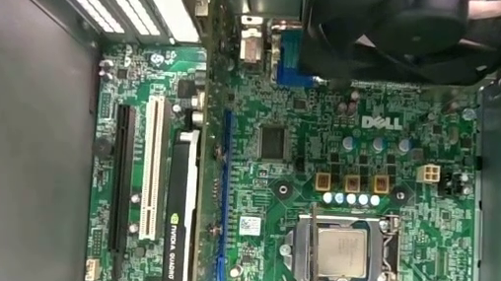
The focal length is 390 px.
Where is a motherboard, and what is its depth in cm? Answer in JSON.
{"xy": [219, 159], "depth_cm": 20.9}
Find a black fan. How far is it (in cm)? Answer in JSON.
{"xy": [403, 26], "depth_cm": 14.8}
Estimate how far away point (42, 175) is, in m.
0.199
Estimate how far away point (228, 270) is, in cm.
24.3
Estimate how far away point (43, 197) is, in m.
0.201
